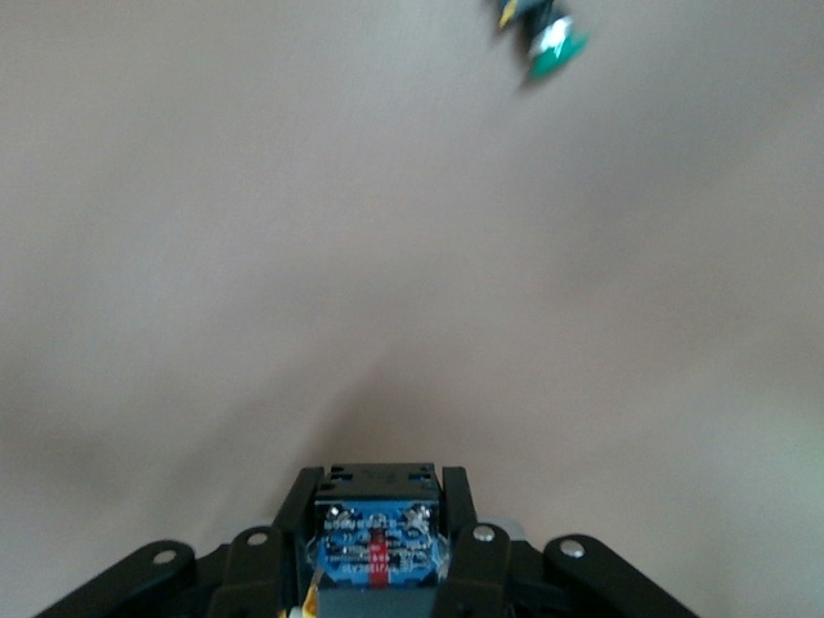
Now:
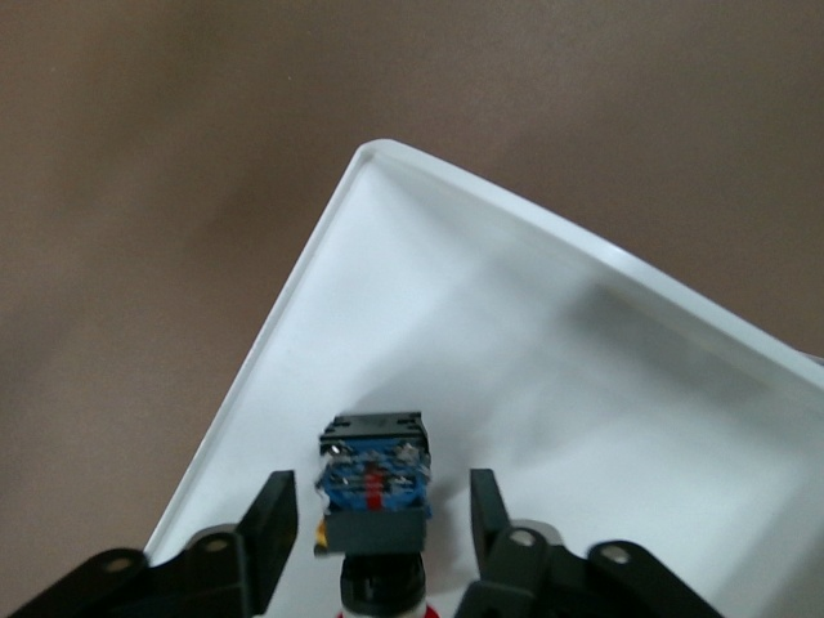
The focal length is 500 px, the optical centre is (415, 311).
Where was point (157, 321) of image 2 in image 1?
[47, 527]
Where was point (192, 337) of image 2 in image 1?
[79, 537]
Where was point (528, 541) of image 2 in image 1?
on the gripper
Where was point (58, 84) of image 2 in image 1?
out of view
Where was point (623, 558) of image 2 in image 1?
on the gripper
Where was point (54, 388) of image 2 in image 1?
out of view
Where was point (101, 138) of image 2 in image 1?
out of view
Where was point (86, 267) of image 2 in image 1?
out of view
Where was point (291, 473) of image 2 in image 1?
on the gripper
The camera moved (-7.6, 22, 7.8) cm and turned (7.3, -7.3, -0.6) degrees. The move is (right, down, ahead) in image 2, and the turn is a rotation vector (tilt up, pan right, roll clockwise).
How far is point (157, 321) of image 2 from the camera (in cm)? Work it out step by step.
Same point in image 1: (47, 527)
Lens distortion: small
With the camera's turn undone = (47, 527) rotated by (-7.3, 7.3, 0.6) degrees = (116, 582)
Disparity in y = 582 - 321 = 261 px
Pixels from centre = 582 - 311 = 271 px
Depth = (focal length * move down - pixels from centre * move ahead) / disparity = (500 * 22 - 271 * 7.8) / 261 = (11000 - 2113.8) / 261 = 8886.2 / 261 = 34.0 cm
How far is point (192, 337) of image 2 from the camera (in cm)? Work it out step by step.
Same point in image 1: (79, 537)
Lens distortion: small
With the camera's turn undone = (79, 537) rotated by (-7.3, 7.3, 0.6) degrees = (144, 595)
Disparity in y = 595 - 337 = 258 px
Pixels from centre = 595 - 311 = 284 px
Depth = (focal length * move down - pixels from centre * move ahead) / disparity = (500 * 22 - 284 * 7.8) / 258 = (11000 - 2215.2) / 258 = 8784.8 / 258 = 34.0 cm
